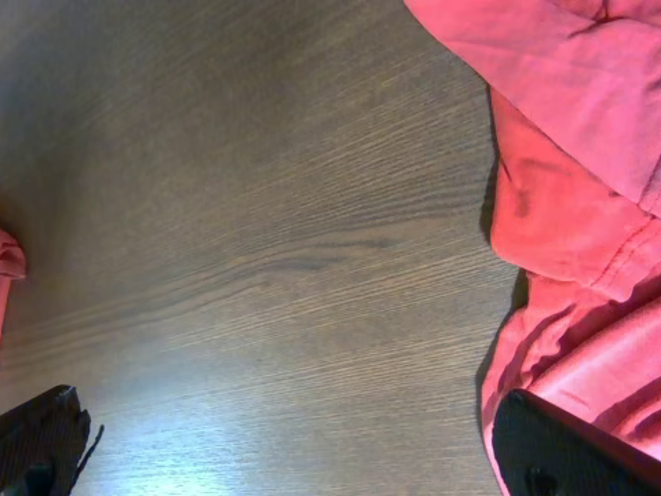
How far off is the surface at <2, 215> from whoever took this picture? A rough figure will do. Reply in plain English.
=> 41 centimeters.
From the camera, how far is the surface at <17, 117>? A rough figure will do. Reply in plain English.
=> 39 centimeters or so.
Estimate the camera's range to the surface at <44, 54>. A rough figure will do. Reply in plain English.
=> The surface at <44, 54> sits about 36 centimeters away.
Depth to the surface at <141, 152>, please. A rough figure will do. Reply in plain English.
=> Somewhere near 35 centimeters.
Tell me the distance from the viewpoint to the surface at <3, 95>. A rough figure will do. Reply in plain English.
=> 39 centimeters, roughly.
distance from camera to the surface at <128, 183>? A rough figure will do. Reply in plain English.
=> 36 centimeters, roughly.
